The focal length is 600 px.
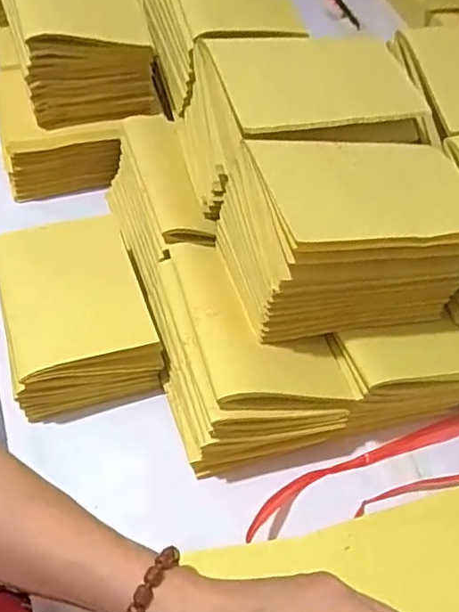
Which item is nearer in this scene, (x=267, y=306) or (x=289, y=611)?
(x=289, y=611)

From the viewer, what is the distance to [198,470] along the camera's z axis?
48.0cm

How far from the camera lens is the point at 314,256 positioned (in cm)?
38.6

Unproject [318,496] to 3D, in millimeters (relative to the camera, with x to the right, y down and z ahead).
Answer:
(74, 157, 489)

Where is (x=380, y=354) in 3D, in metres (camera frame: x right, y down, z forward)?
(0.115, 0.037, 0.465)

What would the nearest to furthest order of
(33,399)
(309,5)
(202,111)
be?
(33,399) < (202,111) < (309,5)

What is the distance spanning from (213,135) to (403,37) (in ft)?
0.64

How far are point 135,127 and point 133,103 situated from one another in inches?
1.14

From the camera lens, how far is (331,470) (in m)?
0.50

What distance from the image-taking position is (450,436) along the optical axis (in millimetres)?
528

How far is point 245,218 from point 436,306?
17.2 cm

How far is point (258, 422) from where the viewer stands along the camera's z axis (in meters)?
0.43

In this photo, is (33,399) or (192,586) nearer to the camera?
(192,586)

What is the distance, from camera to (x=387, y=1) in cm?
96.1

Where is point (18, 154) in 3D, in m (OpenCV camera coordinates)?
(-0.215, -0.153, 0.614)

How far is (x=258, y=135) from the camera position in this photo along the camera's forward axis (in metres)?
0.45

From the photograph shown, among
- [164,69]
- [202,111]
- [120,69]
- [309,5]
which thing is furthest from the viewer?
[309,5]

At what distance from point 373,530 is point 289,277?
167 mm

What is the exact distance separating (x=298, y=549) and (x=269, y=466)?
0.15 meters

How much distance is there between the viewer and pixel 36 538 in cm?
28.6

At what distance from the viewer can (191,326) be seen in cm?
45.1

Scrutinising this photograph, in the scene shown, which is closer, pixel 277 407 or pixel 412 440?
pixel 277 407

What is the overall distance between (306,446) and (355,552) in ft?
0.48
